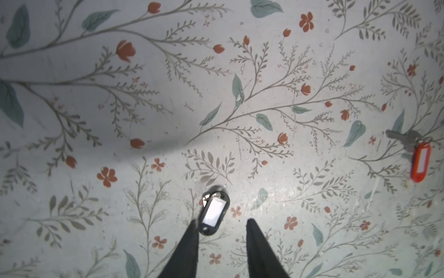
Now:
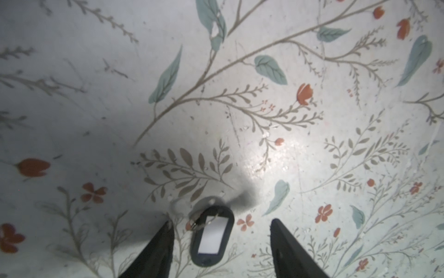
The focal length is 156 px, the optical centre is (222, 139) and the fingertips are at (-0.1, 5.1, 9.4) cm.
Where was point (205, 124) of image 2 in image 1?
[224, 142]
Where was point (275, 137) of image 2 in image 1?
[262, 159]
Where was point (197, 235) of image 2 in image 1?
[204, 209]
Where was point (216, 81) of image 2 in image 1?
[234, 121]
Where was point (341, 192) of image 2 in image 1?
[304, 210]
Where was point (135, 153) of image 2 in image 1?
[185, 148]
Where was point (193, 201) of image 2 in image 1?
[207, 186]
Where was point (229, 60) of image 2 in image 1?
[243, 113]
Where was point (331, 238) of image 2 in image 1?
[295, 247]
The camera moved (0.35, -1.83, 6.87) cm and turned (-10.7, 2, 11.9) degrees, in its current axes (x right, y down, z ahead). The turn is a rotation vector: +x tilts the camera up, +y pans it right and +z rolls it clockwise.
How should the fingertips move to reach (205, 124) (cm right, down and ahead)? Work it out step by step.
Match in image 1: (224, 142)
Lens distortion: small
Without the rotation = (224, 142) rotated by (10.7, -2, -11.9) degrees = (216, 113)
Disparity in x = 216 - 205 = 11 px
Pixels from centre = 216 - 222 = -6 px
Depth = (focal length · move right - pixels from centre · move ahead) / disparity = (156 · 0.35 - (-6) · 6.87) / 11 = (54.6 - (-41.22)) / 11 = 95.82 / 11 = 8.7 cm
Right of the camera = (x - centre x) · depth / focal length = (205 - 222) · 8.7 / 156 = -0.9 cm
Down from the camera = (y - centre y) · depth / focal length = (124 - 139) · 8.7 / 156 = -0.8 cm
From the fingertips = (right, down, depth) - fingertips = (-0.9, -0.8, 8.7) - (-0.1, 5.1, 9.4) = (-0.8, -5.9, -0.7) cm
Between the fingers? no
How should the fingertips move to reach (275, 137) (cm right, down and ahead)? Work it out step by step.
Match in image 1: (262, 159)
Lens distortion: small
Without the rotation = (262, 159) rotated by (10.7, -2, -11.9) degrees = (256, 122)
Disparity in x = 256 - 275 = -19 px
Pixels from centre = 256 - 222 = 34 px
Depth = (focal length · move right - pixels from centre · move ahead) / disparity = (156 · 0.35 - 34 · 6.87) / (-19) = (54.6 - 233.58) / (-19) = -178.98 / (-19) = 9.4 cm
Right of the camera = (x - centre x) · depth / focal length = (275 - 222) · 9.4 / 156 = 3.2 cm
Down from the camera = (y - centre y) · depth / focal length = (137 - 139) · 9.4 / 156 = -0.1 cm
From the fingertips = (right, down, depth) - fingertips = (3.2, -0.1, 9.4) - (-0.1, 5.1, 9.4) = (3.3, -5.2, 0.0) cm
Between the fingers? no
